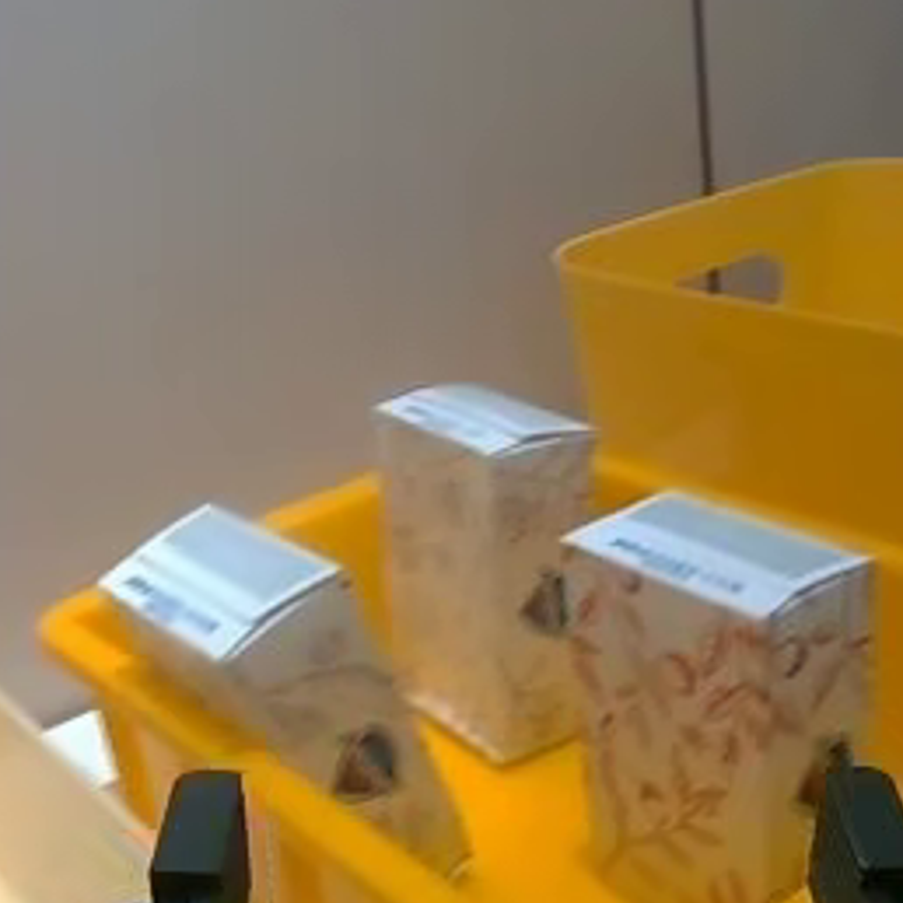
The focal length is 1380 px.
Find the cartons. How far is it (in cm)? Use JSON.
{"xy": [708, 694], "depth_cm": 29.6}
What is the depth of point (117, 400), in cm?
46.2
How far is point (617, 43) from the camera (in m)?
0.552
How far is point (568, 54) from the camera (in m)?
0.538
